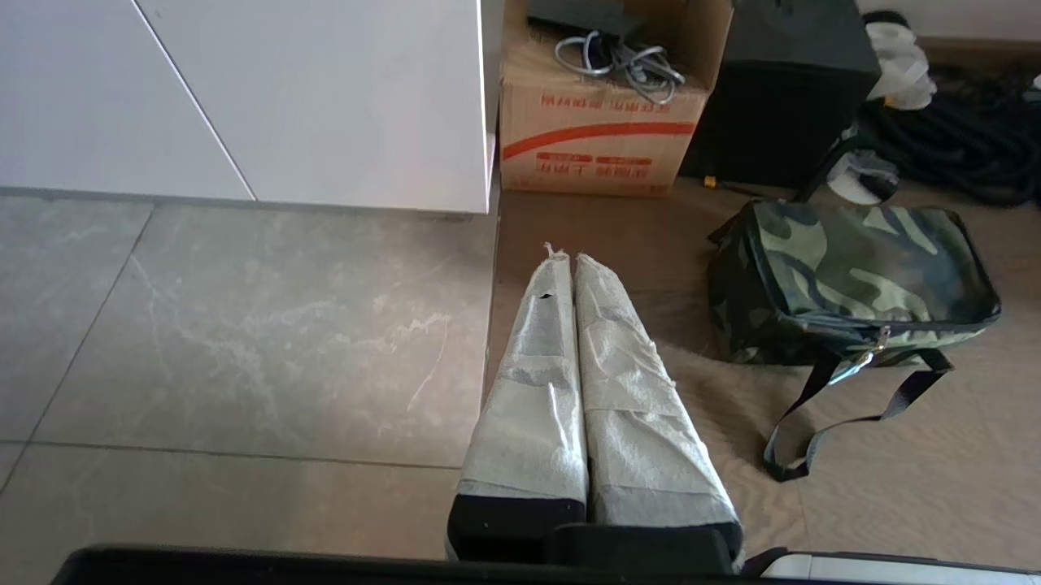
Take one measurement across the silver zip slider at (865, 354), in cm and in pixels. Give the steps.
Real size ≈ 9.7 cm
Edge pixels: (839, 381), (890, 331)
Size in pixels = √((890 - 839)² + (381 - 331)²) = 71 px
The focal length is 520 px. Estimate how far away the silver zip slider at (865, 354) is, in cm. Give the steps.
Distance = focal length × real size / size in pixels = 520 × 9.7 / 71 = 71.0 cm
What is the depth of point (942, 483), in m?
0.715
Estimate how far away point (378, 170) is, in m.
0.708
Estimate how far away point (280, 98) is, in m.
0.609
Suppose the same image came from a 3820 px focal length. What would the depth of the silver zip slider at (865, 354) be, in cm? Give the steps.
Distance = focal length × real size / size in pixels = 3820 × 9.7 / 71 = 521.9 cm
